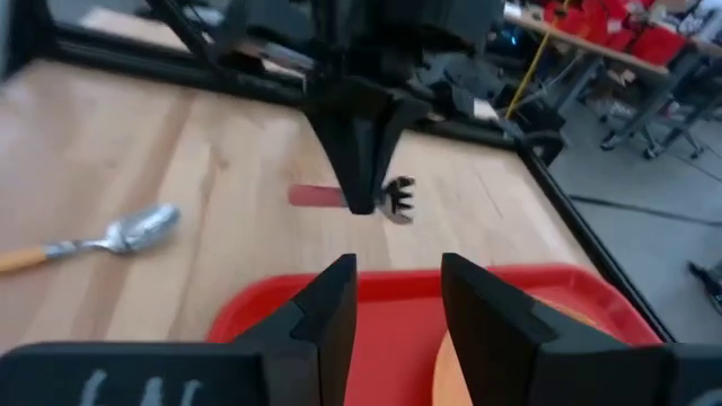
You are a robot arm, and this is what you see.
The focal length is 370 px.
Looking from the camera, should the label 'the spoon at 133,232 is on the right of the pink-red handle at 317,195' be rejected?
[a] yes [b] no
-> a
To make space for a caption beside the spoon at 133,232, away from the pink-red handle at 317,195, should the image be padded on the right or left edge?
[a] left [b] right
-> a
